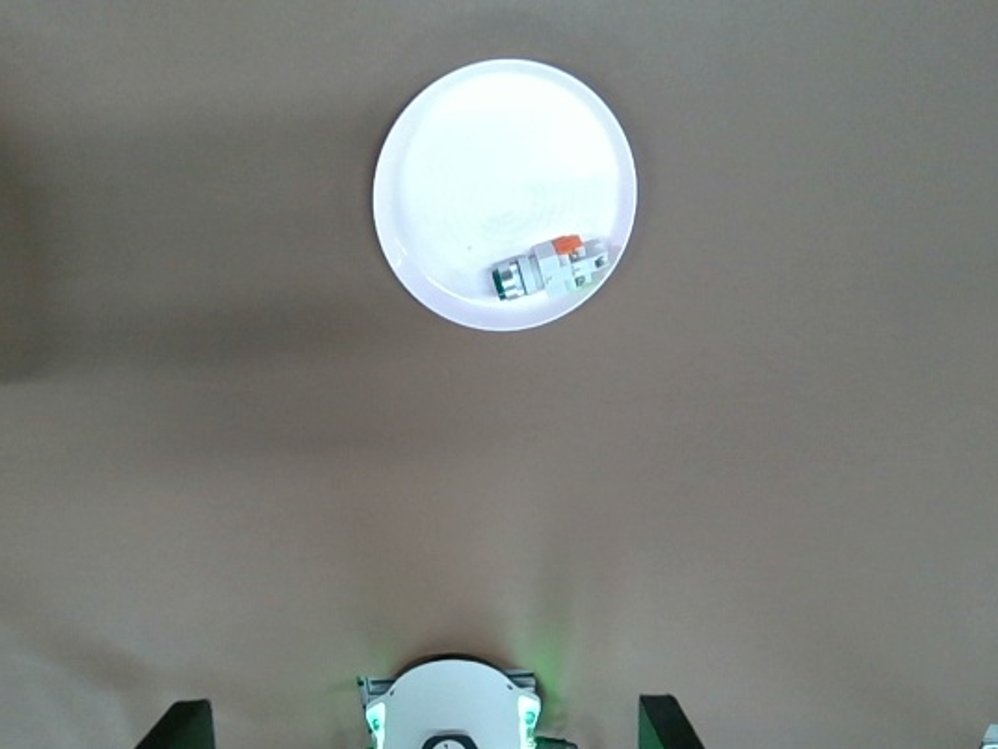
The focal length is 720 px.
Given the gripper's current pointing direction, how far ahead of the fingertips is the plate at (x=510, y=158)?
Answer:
~364 mm
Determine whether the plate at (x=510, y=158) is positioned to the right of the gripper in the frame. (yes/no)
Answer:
Yes
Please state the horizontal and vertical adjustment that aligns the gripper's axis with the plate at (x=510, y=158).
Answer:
Right 39 mm, then up 221 mm
